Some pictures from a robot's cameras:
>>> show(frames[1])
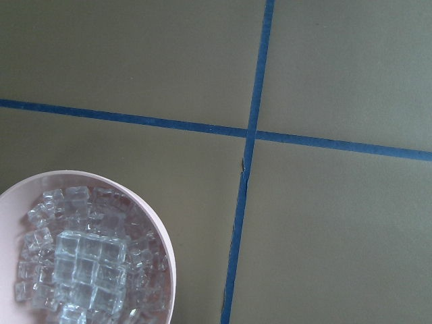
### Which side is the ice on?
left

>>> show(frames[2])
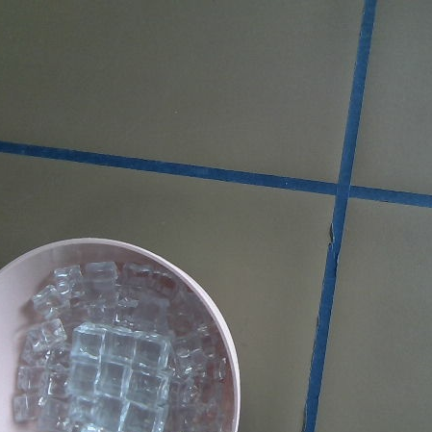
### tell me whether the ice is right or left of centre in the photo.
left

